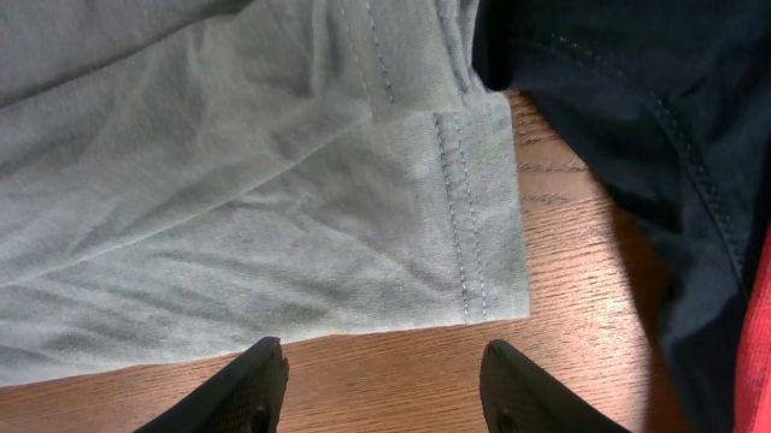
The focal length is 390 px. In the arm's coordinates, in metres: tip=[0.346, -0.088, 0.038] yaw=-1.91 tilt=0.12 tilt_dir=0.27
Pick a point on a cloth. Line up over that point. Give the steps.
Cloth: at (258, 179)
Where the gripper would land: (391, 269)
Offset right in the picture ≈ -0.045 m
Offset up in the picture ≈ 0.032 m
Picture right, in the arm's axes = (cos(yaw), sin(yaw)) = (cos(-1.91), sin(-1.91)) = (-0.333, -0.943)
Picture up, in the arm's axes = (-sin(yaw), cos(yaw)) = (0.943, -0.333)
Move = offset right × picture right + offset up × picture up = -0.045 × (-0.333, -0.943) + 0.032 × (0.943, -0.333) = (0.045, 0.032) m
Target = tip + move = (0.346, -0.088) + (0.045, 0.032) = (0.391, -0.056) m
Length of the move = √(0.045² + 0.032²) = 0.055 m
Lined up before the move (within 0.02 m)? 0.055 ≥ 0.02, so no
